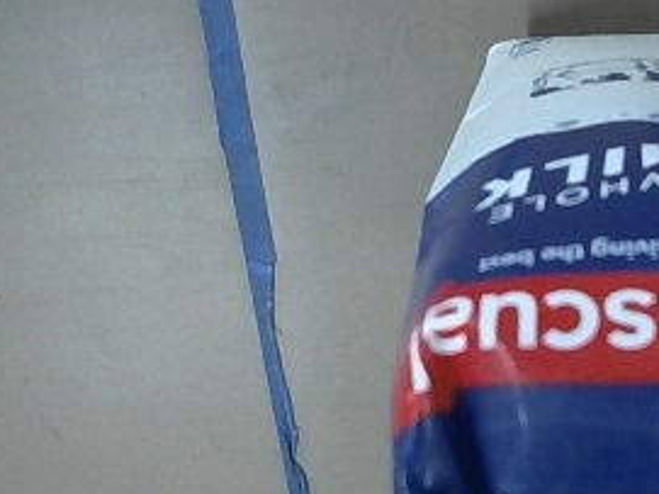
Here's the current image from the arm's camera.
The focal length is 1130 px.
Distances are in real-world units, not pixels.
Input: Please compute the straight-line distance between the point at (307,161) and the point at (312,8). Round it.
Output: 5 centimetres.
Input: Please compute the straight-line distance between the point at (64,385) and the point at (205,193). Round it.
Output: 9 centimetres.
Input: Please compute the straight-line distance between the point at (232,332) and the point at (587,407). Round it.
Output: 24 centimetres.
